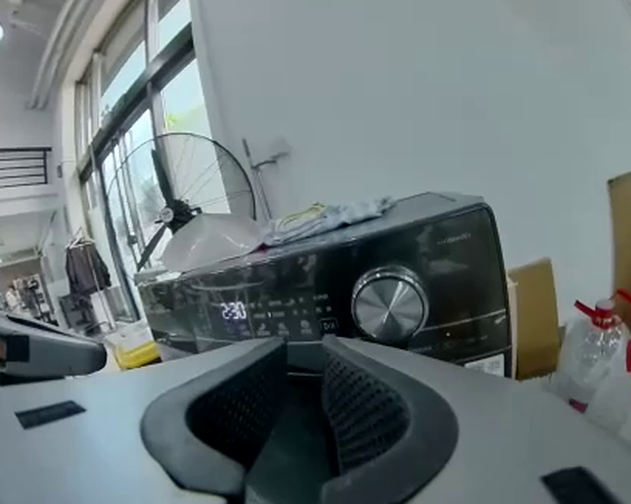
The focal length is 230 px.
The depth of the dial at 388,303 is 0.195 m.
The spot at 115,288 is at a depth of 2.534 m.
The z-distance from the camera to the spot at 393,105 is 0.778 m.
Looking through the camera, the spot at 444,187 is about 0.803 m away.
